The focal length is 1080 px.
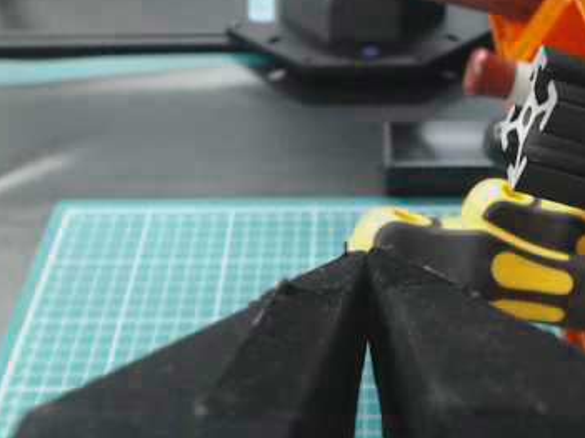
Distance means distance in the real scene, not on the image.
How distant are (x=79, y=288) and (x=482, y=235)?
27.3 centimetres

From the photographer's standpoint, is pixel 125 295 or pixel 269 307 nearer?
pixel 269 307

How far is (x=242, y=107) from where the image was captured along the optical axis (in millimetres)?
652

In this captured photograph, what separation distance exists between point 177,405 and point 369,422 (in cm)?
37.8

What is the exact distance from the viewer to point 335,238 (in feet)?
1.790

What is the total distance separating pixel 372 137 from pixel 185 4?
0.720 ft

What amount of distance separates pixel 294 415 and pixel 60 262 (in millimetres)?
475

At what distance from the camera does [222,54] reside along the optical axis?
70.3cm

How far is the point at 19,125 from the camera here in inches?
25.61

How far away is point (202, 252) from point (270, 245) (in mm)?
34

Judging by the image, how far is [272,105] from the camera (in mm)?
652

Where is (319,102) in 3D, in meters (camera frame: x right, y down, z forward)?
(0.016, -0.070, 0.653)

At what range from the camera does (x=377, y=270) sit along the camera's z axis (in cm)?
13.9

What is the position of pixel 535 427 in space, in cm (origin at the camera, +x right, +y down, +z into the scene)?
(1.8, 1.5, 7.8)

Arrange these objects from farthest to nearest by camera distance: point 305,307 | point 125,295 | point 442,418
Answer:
point 125,295 → point 305,307 → point 442,418

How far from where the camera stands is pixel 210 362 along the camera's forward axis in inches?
3.90

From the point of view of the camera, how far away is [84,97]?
672 millimetres

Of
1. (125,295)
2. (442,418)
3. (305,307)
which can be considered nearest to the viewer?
(442,418)

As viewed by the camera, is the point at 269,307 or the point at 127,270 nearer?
the point at 269,307

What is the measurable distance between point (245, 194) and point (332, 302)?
0.465 metres

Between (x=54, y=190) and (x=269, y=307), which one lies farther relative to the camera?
(x=54, y=190)

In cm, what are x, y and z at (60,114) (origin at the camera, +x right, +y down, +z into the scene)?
(-13.8, -6.3, 65.8)

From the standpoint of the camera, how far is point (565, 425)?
7.9 centimetres
